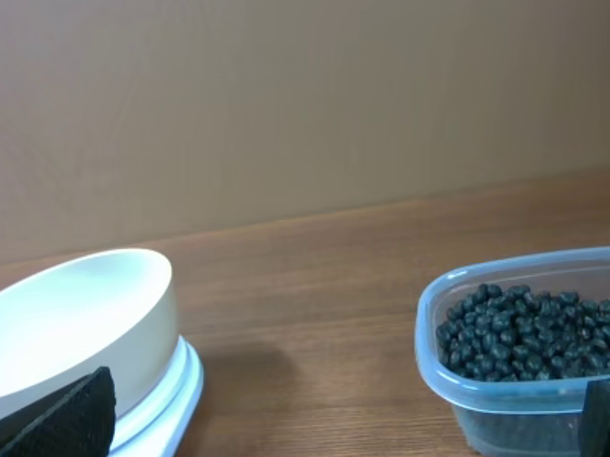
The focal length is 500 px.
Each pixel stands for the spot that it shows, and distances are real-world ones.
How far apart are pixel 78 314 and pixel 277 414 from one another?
0.628 ft

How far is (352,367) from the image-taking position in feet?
1.233

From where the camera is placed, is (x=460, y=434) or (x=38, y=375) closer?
(x=460, y=434)

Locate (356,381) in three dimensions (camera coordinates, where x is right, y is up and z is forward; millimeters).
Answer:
(39, -111, 362)

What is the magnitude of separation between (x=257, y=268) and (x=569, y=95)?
15.84 inches

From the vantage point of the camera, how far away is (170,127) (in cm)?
64.2

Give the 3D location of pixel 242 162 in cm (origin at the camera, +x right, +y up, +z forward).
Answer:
(-7.8, 8.4, 64.5)

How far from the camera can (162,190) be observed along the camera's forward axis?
2.249ft

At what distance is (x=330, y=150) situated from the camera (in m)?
0.615

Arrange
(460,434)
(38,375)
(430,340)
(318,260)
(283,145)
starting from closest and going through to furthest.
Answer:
(430,340) < (460,434) < (38,375) < (318,260) < (283,145)

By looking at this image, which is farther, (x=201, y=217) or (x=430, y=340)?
(x=201, y=217)

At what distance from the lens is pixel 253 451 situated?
33.2 centimetres

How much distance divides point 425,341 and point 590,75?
42.1cm

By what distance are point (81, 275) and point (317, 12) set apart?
35.8cm

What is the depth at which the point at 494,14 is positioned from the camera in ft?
1.665

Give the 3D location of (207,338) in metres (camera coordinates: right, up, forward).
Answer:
(-0.087, -0.100, 0.463)

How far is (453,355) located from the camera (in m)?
0.270

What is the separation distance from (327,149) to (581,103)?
0.986ft

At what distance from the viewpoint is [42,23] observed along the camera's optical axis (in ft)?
2.001

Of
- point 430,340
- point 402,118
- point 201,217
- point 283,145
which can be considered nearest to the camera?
point 430,340

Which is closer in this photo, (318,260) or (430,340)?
(430,340)

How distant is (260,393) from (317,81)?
0.360 m

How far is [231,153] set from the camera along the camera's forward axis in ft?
2.108
